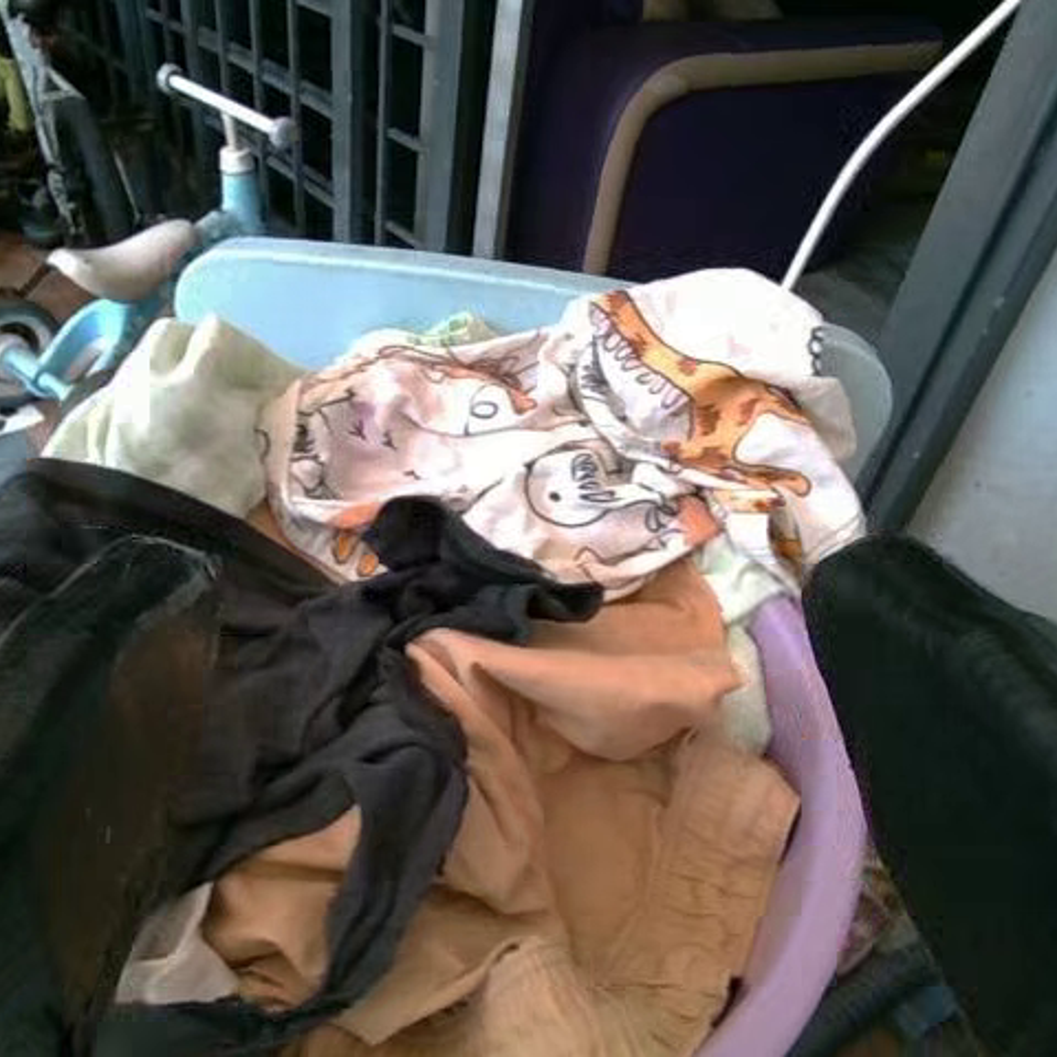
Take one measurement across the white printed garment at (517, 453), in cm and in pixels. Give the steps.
Physical span ≈ 26.2 cm
Endpoints: (268, 481), (849, 418)
Apparent span = √((849 - 268)² + (481 - 418)²) = 584 px
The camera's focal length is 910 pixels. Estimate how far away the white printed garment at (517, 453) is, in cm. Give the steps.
Depth = focal length · physical span / apparent span = 910 · 26.2 / 584 = 40.8 cm
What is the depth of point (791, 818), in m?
0.309
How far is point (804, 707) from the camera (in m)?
0.337
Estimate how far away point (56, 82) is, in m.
1.550
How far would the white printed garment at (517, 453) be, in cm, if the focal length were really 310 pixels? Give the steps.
Depth = focal length · physical span / apparent span = 310 · 26.2 / 584 = 13.9 cm
